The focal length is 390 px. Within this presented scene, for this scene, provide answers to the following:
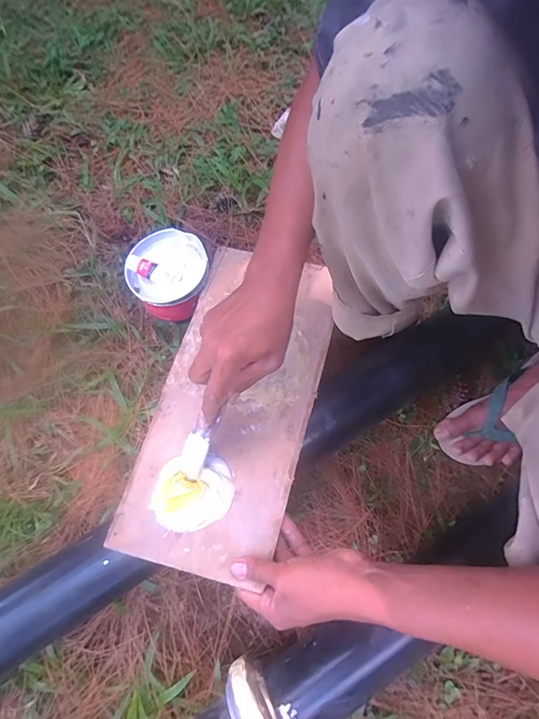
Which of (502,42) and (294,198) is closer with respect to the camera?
(502,42)

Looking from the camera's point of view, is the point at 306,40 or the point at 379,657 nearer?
the point at 379,657

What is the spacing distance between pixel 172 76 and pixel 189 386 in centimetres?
73.2

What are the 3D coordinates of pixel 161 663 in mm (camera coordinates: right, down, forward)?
(-138, 391, 472)

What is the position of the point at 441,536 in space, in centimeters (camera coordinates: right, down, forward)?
(23.5, 24.5, 53.3)

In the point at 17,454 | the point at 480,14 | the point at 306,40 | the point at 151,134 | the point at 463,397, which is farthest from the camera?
the point at 306,40

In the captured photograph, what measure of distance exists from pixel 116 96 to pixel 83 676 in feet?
3.368

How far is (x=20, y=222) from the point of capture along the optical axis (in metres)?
0.710

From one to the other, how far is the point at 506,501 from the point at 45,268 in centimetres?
81.1

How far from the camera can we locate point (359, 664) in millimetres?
428

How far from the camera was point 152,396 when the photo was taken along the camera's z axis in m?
0.616

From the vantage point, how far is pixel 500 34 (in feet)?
0.755

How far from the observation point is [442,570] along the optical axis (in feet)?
1.094

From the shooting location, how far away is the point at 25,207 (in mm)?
715

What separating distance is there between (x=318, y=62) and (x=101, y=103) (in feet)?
2.127

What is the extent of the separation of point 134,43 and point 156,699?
1.207 m

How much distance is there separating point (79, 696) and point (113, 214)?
2.452 ft

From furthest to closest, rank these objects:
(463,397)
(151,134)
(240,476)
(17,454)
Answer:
(151,134) > (463,397) > (17,454) > (240,476)

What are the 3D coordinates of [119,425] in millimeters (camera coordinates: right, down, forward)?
(-233, 104, 591)

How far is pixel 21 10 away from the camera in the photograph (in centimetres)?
94.5

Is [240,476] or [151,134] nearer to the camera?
[240,476]

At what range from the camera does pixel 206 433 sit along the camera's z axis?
422 millimetres

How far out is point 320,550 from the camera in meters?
0.544
